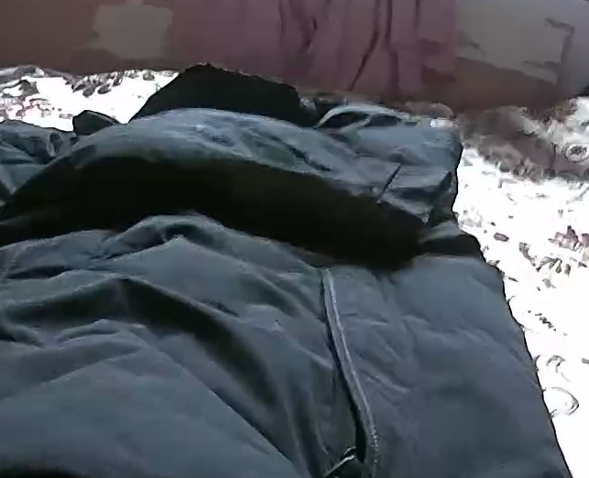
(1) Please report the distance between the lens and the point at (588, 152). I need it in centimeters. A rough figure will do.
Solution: Around 106cm.
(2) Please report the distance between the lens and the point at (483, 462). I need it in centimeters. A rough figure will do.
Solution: Around 17cm.
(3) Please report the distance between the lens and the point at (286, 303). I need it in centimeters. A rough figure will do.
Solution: Around 23cm.
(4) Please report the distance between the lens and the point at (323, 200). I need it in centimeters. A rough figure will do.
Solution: Around 34cm.
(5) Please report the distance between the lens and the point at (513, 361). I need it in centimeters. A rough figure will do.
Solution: Around 23cm.
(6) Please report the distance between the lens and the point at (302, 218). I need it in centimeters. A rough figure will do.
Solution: Around 34cm.
